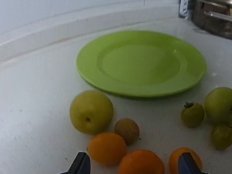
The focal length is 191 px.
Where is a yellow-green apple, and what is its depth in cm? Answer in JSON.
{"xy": [91, 111], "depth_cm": 19.2}
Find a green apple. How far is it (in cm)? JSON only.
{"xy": [223, 105], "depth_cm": 20.1}
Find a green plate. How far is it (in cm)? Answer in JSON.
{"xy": [141, 63], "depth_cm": 32.4}
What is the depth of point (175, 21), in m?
0.51
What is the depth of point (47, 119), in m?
0.23
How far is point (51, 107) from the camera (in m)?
0.25
